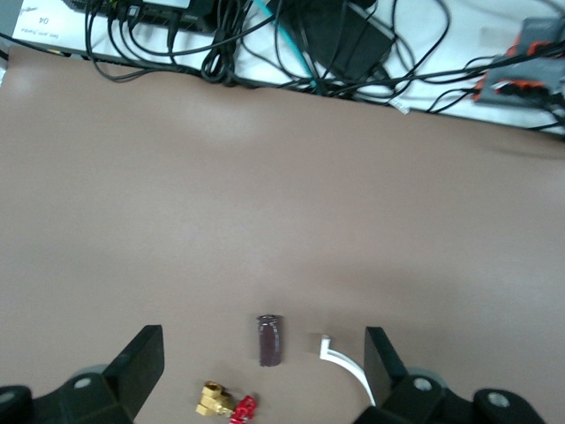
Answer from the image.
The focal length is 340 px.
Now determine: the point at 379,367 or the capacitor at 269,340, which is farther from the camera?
The capacitor at 269,340 is the more distant one.

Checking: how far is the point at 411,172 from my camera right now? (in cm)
It's 48.5 cm away.

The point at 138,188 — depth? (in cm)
About 51.0 cm from the camera.

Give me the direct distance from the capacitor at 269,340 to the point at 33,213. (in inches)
That's roughly 16.0 in.

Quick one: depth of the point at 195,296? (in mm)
Around 485 mm.

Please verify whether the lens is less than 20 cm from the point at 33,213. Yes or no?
No.

